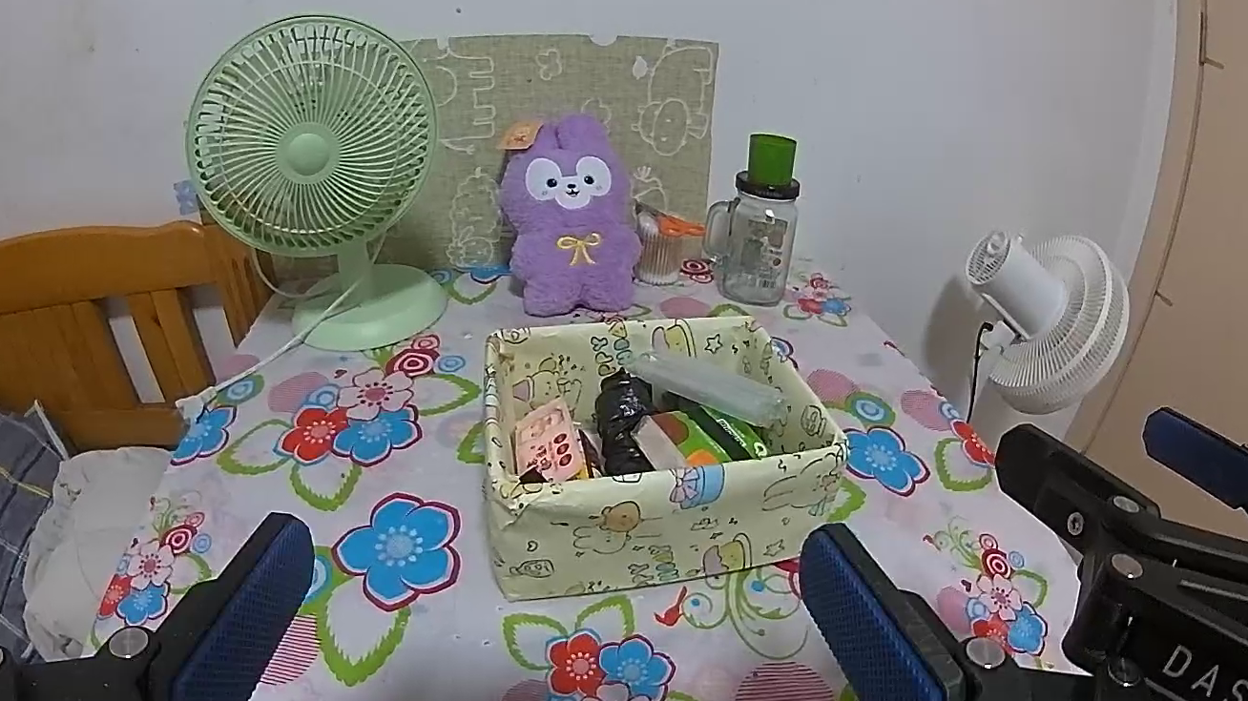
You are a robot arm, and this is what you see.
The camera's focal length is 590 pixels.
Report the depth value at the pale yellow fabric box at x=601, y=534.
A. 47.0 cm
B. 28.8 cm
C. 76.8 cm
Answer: B
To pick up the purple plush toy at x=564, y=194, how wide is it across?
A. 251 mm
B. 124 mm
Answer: B
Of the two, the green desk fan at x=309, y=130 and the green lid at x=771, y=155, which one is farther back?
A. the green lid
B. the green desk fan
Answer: A
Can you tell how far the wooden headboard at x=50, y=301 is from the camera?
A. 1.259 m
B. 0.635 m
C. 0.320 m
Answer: B
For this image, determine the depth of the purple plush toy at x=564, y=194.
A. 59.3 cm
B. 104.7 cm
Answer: A
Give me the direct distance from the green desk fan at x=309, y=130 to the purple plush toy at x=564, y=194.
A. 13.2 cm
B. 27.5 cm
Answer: B
